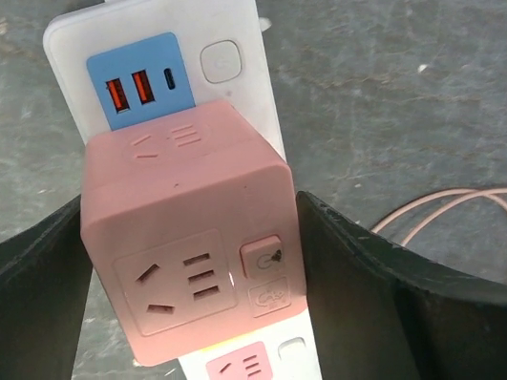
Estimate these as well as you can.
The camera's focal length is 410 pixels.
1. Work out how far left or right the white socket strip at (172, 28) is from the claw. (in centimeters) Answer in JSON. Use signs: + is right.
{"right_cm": -0.8}
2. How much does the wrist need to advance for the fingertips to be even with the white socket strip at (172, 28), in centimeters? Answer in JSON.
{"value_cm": 5.0}
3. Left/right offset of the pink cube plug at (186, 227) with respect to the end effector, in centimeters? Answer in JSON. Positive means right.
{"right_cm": -0.2}
